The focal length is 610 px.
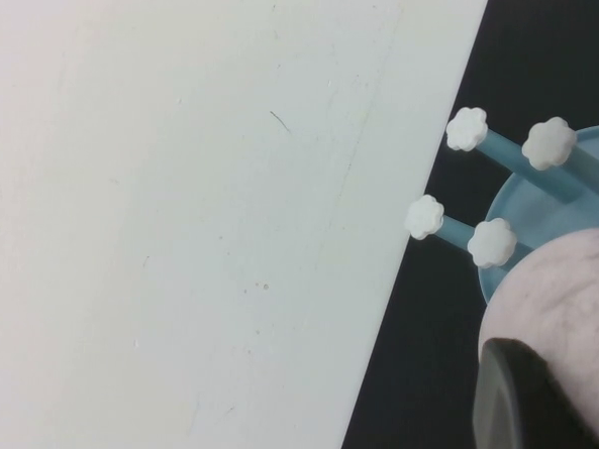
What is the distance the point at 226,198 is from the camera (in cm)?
52.6

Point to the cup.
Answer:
(575, 295)

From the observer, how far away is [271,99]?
0.540 m

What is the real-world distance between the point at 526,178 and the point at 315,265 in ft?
0.675

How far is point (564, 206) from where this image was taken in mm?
516

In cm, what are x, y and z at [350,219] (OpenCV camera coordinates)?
(5.0, -0.5, 60.4)

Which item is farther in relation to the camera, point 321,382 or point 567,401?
point 321,382

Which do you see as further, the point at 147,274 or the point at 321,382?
the point at 321,382

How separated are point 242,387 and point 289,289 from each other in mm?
99

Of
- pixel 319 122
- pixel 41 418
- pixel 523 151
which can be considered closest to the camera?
pixel 523 151

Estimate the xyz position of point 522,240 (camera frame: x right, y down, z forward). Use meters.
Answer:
(0.194, 0.014, 0.537)

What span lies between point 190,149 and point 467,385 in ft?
1.001

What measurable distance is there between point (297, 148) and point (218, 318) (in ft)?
0.552

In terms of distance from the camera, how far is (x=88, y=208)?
0.463 m

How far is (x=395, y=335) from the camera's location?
60.8 cm

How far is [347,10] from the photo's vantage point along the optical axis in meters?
0.575

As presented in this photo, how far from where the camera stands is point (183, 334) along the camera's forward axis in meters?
0.518

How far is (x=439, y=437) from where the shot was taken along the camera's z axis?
51.9 centimetres
